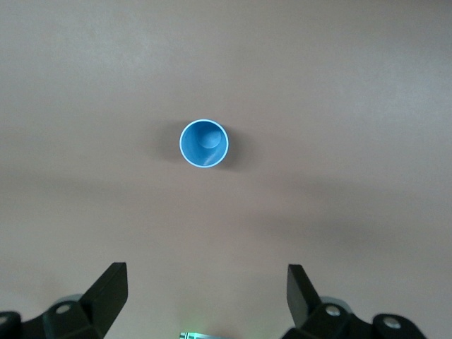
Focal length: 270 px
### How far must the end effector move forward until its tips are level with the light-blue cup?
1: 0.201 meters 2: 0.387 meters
2

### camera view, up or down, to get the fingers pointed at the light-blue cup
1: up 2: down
1

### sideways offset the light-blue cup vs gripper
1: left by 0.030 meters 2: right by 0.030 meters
1

